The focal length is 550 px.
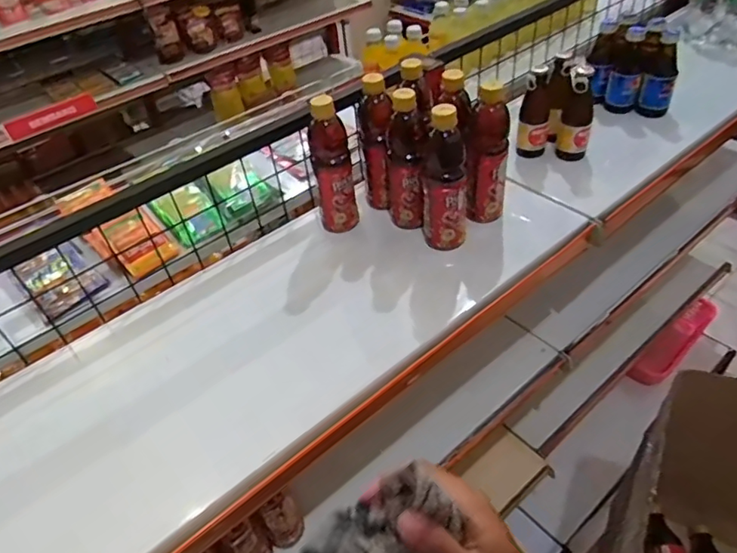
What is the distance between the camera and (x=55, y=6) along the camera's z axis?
1.573 metres

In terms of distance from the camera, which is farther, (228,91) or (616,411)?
(228,91)

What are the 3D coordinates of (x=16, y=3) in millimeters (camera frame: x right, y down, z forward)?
(-964, -749, 1503)

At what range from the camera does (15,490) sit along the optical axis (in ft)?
1.919

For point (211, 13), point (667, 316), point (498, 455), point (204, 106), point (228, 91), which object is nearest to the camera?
point (498, 455)

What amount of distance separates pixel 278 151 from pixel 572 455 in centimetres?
125.9

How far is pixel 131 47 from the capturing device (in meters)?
1.768

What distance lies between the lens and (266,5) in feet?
7.284

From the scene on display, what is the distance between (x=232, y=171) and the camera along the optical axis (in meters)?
0.868

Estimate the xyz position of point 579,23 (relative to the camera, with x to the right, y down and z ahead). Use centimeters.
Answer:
(41.7, -50.0, 108.2)

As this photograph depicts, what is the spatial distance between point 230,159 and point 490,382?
58.8 centimetres

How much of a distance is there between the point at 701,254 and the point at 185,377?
6.211ft

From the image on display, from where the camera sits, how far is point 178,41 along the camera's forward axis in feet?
5.842

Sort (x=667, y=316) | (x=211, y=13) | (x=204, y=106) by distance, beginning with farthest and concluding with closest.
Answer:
(x=204, y=106), (x=211, y=13), (x=667, y=316)

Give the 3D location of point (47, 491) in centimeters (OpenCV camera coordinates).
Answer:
(-34.9, 23.4, 59.6)

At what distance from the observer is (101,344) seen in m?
0.695

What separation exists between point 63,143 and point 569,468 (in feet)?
6.379

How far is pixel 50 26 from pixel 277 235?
1.306 metres

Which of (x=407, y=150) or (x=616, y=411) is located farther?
(x=616, y=411)

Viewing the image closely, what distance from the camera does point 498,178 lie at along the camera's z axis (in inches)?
28.55

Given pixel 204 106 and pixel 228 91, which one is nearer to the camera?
pixel 228 91

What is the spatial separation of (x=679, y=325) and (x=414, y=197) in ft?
4.283

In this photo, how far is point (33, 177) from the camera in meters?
1.854
